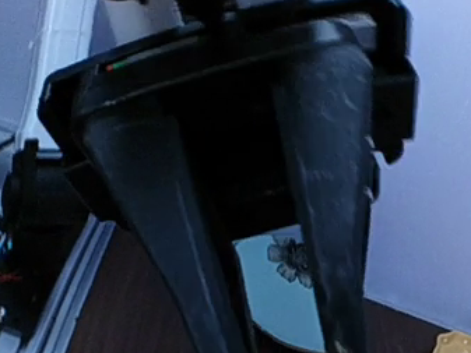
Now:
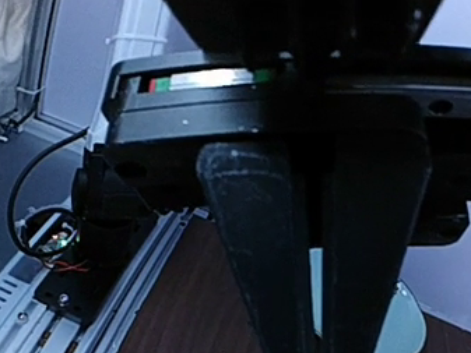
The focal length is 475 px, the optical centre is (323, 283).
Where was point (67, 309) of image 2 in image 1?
[6, 322]
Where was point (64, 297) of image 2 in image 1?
[2, 310]
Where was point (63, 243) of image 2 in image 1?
out of view
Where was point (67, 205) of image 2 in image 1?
out of view
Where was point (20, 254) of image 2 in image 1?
out of view
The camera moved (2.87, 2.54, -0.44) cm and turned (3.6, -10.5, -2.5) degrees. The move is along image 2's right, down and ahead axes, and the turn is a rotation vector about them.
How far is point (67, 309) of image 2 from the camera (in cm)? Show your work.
Match in image 1: (6, 322)
Lens distortion: too large to triangulate
Depth ≈ 42.5 cm
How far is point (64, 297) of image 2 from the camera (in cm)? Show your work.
Match in image 1: (2, 310)
Lens distortion: too large to triangulate
Depth ≈ 42.8 cm
